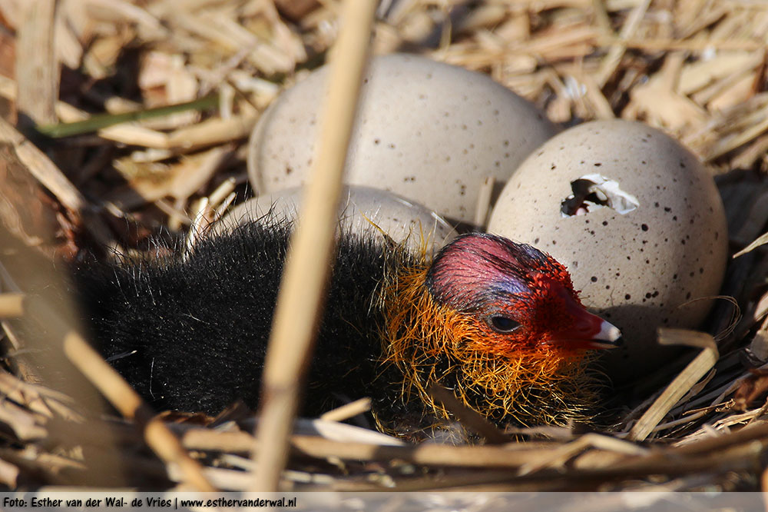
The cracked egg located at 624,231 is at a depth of 16.5 centimetres.
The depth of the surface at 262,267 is 16.3 centimetres.
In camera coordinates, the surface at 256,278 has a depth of 16.2 centimetres.
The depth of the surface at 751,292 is 18.0 centimetres.
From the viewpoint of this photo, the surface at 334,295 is 16.2 centimetres away.
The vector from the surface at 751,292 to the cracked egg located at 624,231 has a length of 3.1 centimetres.
